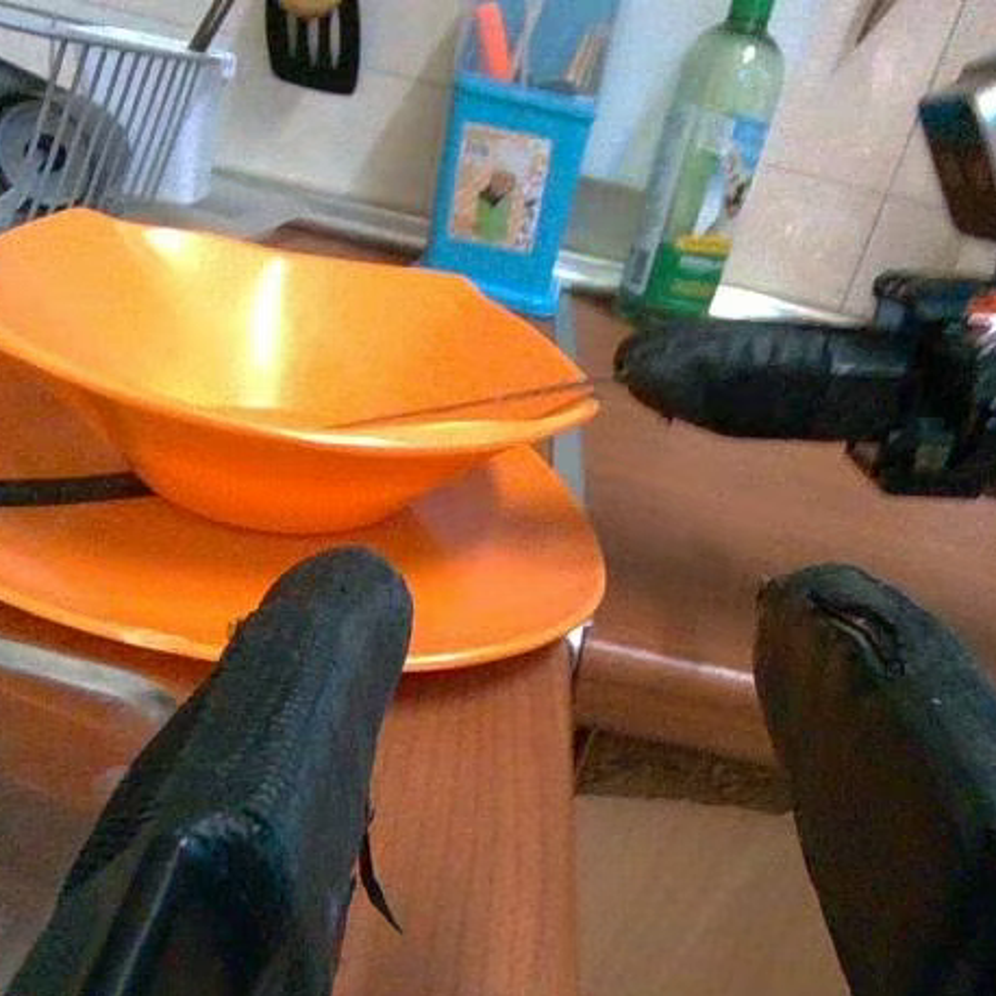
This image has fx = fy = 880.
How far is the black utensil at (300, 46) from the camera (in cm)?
71.6
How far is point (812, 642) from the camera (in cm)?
8.8
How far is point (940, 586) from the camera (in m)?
0.36
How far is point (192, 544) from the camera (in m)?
0.25
